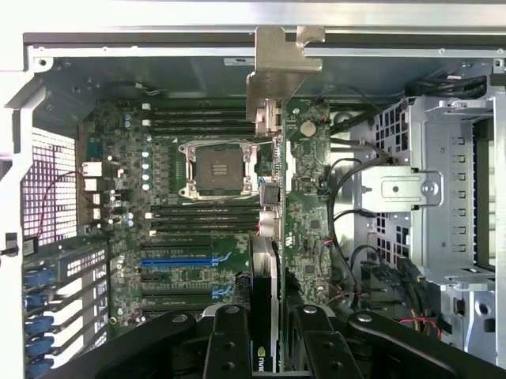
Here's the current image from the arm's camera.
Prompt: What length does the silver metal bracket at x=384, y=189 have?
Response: That's around 0.087 m.

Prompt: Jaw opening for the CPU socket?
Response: Best guess: 0.086 m.

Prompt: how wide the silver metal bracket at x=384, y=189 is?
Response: It measures about 0.048 m.

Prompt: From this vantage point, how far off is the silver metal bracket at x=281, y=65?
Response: It's roughly 0.118 m from the lens.

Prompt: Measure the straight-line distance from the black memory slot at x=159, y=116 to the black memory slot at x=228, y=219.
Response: 0.157 m or so.

